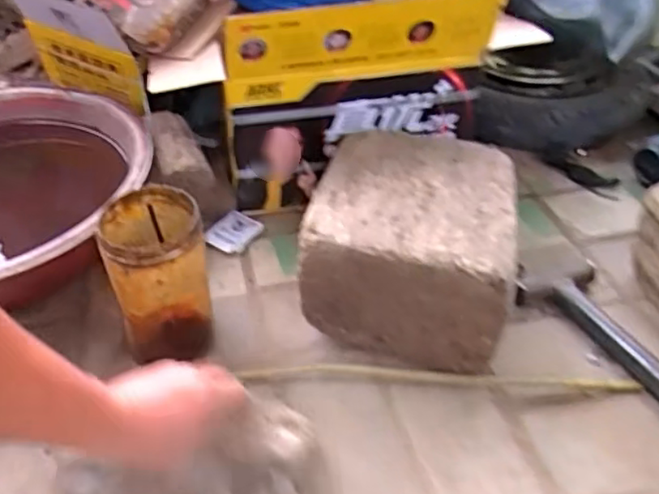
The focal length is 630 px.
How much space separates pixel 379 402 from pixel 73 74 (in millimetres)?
644

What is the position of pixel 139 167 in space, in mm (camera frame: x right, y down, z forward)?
(-219, -92, 696)

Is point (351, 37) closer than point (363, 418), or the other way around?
point (363, 418)

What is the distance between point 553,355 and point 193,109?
62.6 centimetres

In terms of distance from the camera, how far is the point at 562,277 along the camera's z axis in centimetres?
74.9

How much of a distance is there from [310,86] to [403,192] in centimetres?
18.9

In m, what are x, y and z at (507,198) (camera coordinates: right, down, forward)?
(0.179, -0.053, 0.678)

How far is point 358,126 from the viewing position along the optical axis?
2.628 ft

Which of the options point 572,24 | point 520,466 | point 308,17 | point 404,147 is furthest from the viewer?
point 572,24

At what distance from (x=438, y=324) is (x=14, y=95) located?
65.4 cm

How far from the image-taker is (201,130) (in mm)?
1015

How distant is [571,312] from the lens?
726 mm

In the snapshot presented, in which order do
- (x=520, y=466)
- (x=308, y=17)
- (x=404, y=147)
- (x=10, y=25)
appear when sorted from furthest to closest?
1. (x=10, y=25)
2. (x=404, y=147)
3. (x=308, y=17)
4. (x=520, y=466)

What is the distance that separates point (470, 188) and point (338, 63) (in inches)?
8.37

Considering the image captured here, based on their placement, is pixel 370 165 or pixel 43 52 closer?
pixel 370 165

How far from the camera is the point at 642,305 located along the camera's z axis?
756 millimetres

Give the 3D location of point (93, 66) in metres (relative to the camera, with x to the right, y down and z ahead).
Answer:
(-0.342, -0.262, 0.859)

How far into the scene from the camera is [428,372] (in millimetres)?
659

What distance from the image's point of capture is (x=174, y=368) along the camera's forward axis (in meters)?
0.518

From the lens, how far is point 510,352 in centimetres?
69.6

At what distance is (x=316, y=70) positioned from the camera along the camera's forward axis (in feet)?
2.426

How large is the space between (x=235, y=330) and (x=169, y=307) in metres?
0.112

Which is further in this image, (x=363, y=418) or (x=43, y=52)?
(x=43, y=52)
